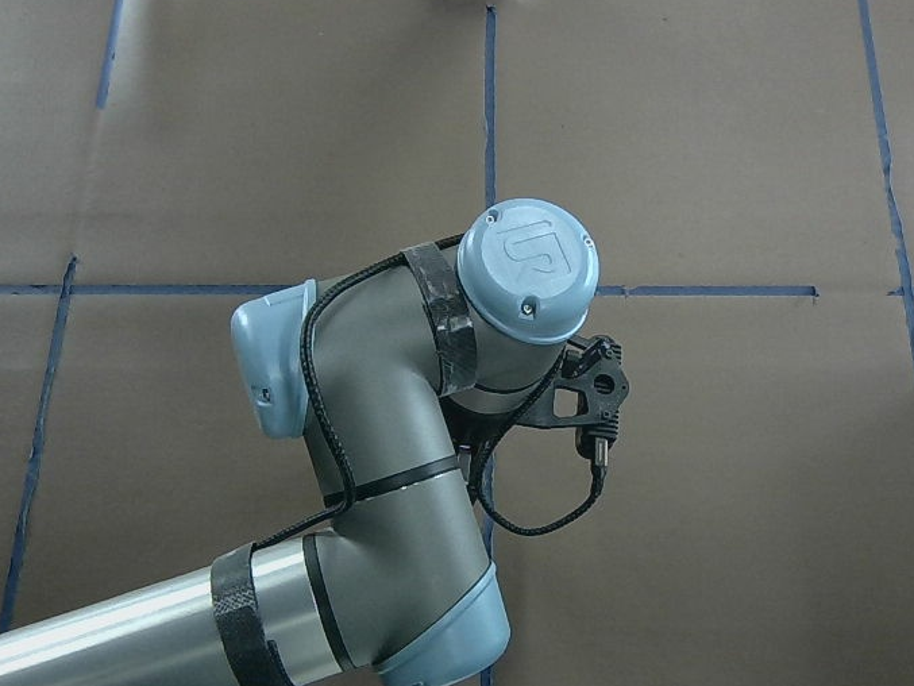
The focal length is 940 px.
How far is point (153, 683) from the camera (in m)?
0.459
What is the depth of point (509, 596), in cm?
79.6
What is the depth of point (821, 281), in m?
0.903
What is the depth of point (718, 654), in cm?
78.4
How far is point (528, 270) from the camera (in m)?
0.487
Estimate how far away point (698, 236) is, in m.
0.925
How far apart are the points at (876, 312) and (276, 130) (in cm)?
62.1
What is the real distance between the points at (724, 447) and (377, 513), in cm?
45.2
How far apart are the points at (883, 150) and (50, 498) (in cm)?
86.1
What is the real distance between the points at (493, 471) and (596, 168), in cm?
33.5
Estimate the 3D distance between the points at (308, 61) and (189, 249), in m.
0.243
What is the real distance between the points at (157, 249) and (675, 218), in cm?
50.3
